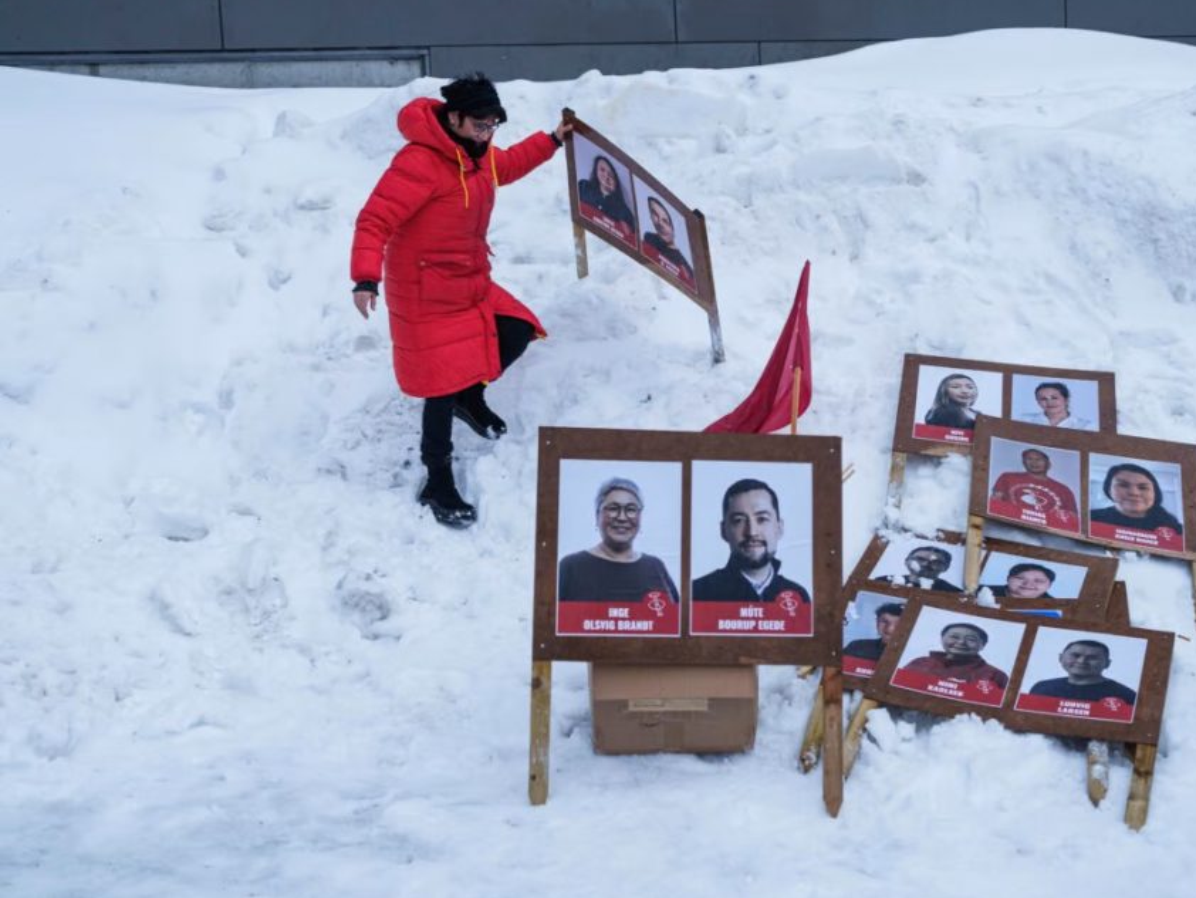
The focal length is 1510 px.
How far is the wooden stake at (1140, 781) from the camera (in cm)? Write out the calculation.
Edges: (1144, 744), (1136, 830)
Actual size ≈ 28.6 cm
Size in pixels = √((1144 − 1136)² + (830 − 744)²) = 86 px
Distance = focal length × actual size / size in pixels = 1510 × 28.6 / 86 = 502.2 cm
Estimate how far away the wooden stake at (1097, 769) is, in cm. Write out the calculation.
Edges: (1098, 740), (1096, 805)
Actual size ≈ 21.8 cm
Size in pixels = √((1098 − 1096)² + (805 − 740)²) = 65 px
Distance = focal length × actual size / size in pixels = 1510 × 21.8 / 65 = 506.4 cm
